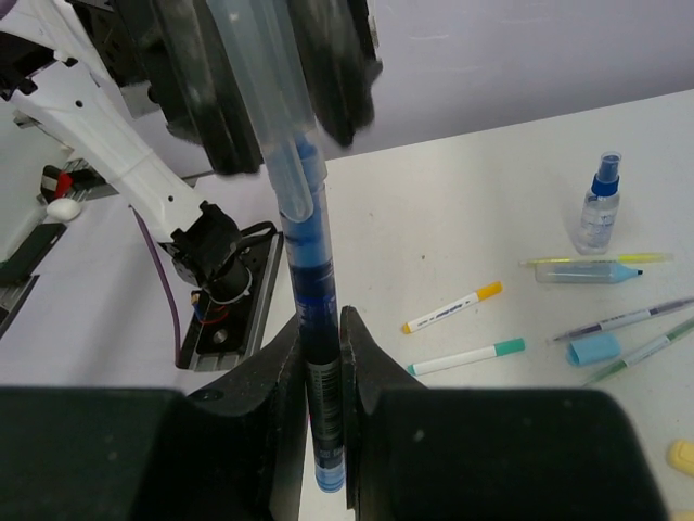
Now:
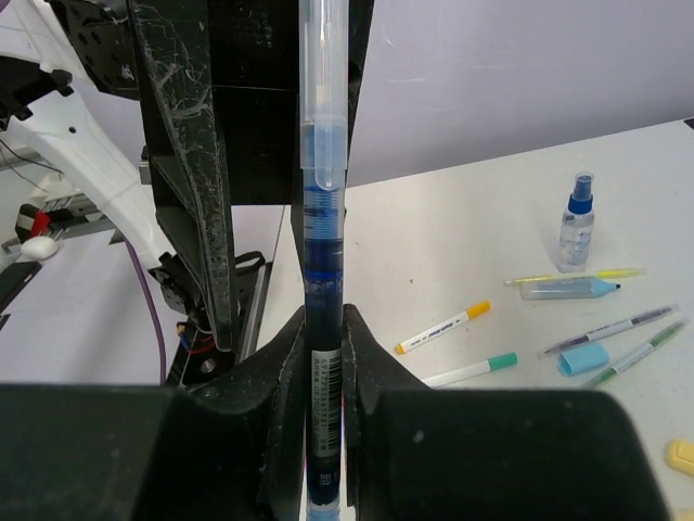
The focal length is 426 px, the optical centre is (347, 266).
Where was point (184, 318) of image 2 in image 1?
[198, 289]
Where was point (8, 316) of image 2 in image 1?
[37, 277]
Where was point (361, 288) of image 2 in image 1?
[373, 262]
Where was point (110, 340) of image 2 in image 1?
[129, 305]
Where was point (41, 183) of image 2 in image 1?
[64, 143]
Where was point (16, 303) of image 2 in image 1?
[44, 264]
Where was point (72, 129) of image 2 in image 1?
[78, 103]
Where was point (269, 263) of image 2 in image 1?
[281, 232]
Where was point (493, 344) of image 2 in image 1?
[502, 328]
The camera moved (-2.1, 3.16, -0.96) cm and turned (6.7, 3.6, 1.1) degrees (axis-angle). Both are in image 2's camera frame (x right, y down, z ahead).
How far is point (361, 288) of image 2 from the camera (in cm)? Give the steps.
Same point in image 1: (373, 262)
Lens distortion: small
Corrected for the turn = (373, 262) rotated by (-6.7, -3.6, -1.1) degrees = (347, 312)
Disparity in y = 312 - 288 = 24 px
Pixels from centre = 312 - 266 = 46 px
Depth = (focal length * move down - pixels from centre * move ahead) / disparity = (426 * 3.16 - 46 * (-0.96)) / 24 = (1346.16 - (-44.16)) / 24 = 1390.32 / 24 = 57.9 cm
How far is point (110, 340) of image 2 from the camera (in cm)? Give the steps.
Same point in image 1: (129, 305)
Lens distortion: small
Corrected for the turn = (129, 305) rotated by (-6.7, -3.6, -1.1) degrees = (91, 363)
Disparity in y = 363 - 340 = 23 px
Pixels from centre = 363 - 266 = 97 px
Depth = (focal length * move down - pixels from centre * move ahead) / disparity = (426 * 3.16 - 97 * (-0.96)) / 23 = (1346.16 - (-93.12)) / 23 = 1439.28 / 23 = 62.6 cm
